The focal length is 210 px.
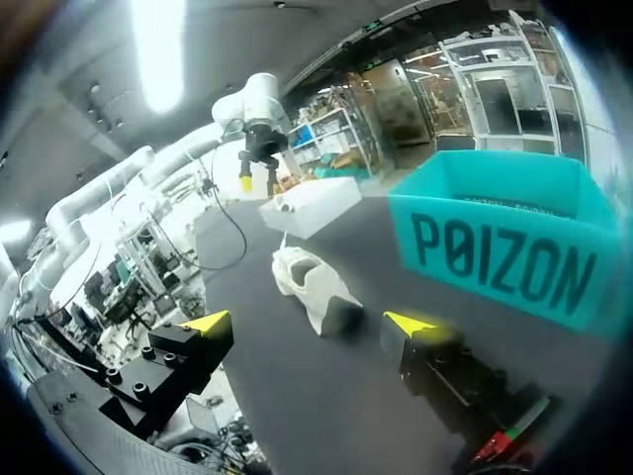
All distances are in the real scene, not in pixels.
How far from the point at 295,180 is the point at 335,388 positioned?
5.343m

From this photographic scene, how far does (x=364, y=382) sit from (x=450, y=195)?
0.505 meters

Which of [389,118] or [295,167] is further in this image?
[295,167]

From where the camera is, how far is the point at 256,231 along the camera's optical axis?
1.025 m

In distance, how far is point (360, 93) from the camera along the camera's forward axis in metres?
2.917

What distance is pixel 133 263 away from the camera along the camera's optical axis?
5.231ft

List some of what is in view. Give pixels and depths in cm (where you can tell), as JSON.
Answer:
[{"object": "teal shoebox", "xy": [504, 247]}, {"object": "sneaker", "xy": [312, 287], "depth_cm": 30.1}]

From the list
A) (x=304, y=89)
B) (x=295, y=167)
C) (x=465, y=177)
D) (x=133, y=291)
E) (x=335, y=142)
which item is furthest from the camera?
(x=295, y=167)

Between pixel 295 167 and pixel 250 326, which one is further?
pixel 295 167

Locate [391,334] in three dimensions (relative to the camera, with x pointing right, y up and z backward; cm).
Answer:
(4.0, -4.7, -9.0)

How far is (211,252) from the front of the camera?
1.072m

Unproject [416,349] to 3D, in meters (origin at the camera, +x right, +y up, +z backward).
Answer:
(0.041, -0.042, -0.065)

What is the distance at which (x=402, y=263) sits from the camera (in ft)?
1.319

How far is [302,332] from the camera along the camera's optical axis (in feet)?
1.185

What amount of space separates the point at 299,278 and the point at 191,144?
23.42 inches

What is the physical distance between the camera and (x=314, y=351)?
0.312 m

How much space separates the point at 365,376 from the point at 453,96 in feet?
18.601

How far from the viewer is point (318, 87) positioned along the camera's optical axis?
3.946 meters
